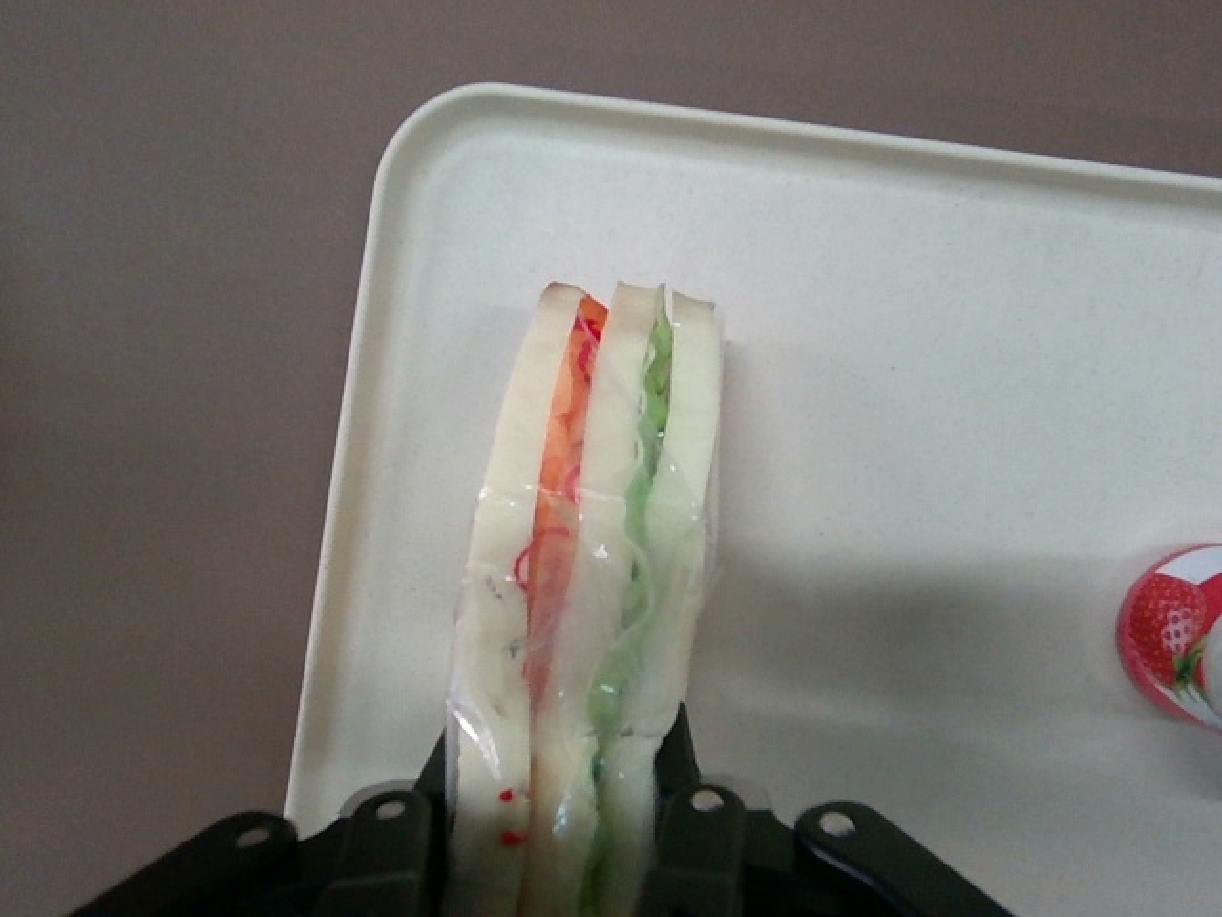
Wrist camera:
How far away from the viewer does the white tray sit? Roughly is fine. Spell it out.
Twenty-one centimetres
